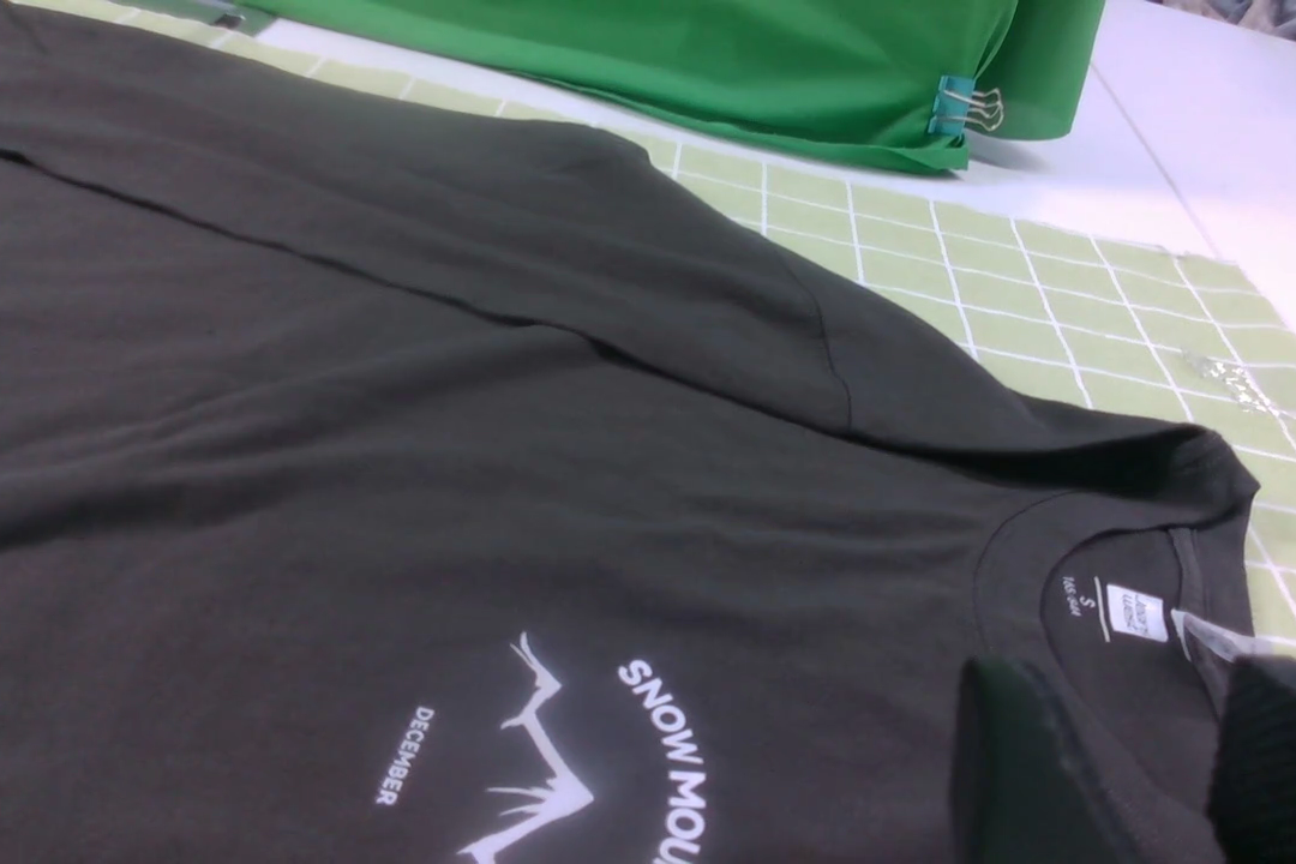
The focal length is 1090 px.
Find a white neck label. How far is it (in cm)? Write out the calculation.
Location: (1135, 610)
Edges: (1107, 606), (1164, 619)
Size in the image = √((1164 − 1107)² + (619 − 606)²) = 58 px
True size ≈ 2.0 cm
Distance from the camera = focal length × true size / size in the image = 1090 × 2.0 / 58 = 37.6 cm
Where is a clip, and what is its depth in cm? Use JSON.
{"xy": [957, 107], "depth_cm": 64.4}
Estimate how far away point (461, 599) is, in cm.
30.0
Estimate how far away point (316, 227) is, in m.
0.431
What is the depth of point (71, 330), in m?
0.350
